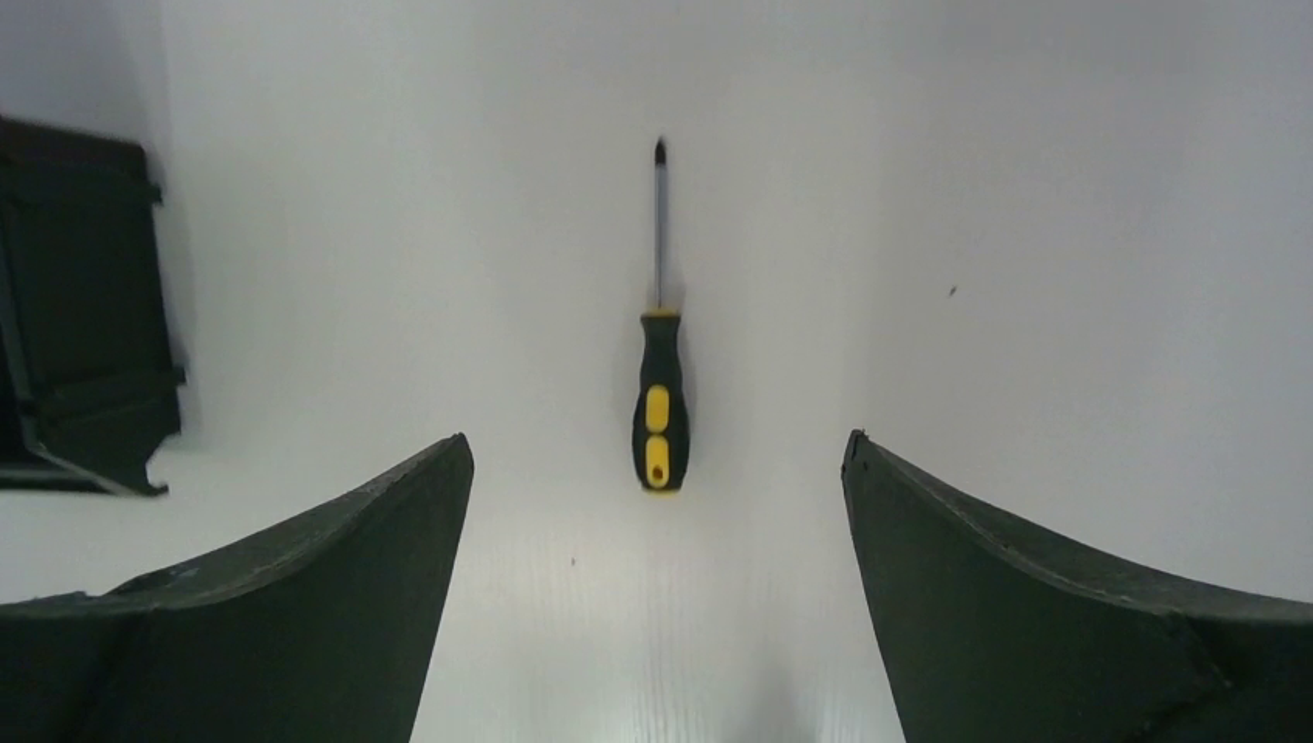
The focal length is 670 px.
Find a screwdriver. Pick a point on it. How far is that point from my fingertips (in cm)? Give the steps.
Where the fingertips would meet: pixel (655, 447), depth ≈ 14.9 cm
Screwdriver: pixel (658, 393), depth ≈ 29.2 cm
Ahead = object depth - fingertip depth = 29.2 - 14.9 = 14.3 cm
Right of the fingertips ≈ 0.0 cm
Down from the fingertips ≈ -0.7 cm
Total distance = √(ahead² + right² + down²) = √(14.3² + 0.0² + (-0.7)²) = 14.3 cm
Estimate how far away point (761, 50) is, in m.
0.283
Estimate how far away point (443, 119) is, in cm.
30.1
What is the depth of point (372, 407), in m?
0.330
